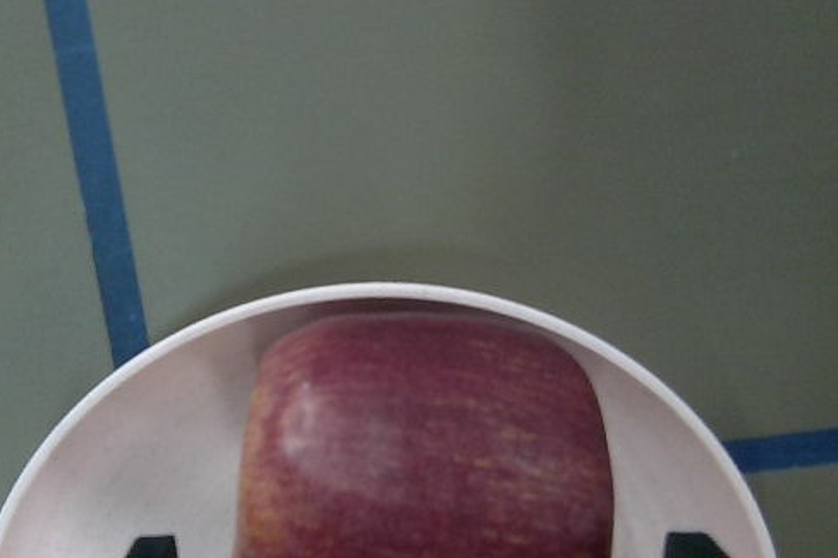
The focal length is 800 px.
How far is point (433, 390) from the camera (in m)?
0.137
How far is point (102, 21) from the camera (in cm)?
18.8
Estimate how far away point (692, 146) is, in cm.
19.6
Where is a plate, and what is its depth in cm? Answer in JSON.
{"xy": [143, 460], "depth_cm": 19.7}
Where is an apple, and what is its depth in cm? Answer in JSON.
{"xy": [425, 512], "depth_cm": 12.9}
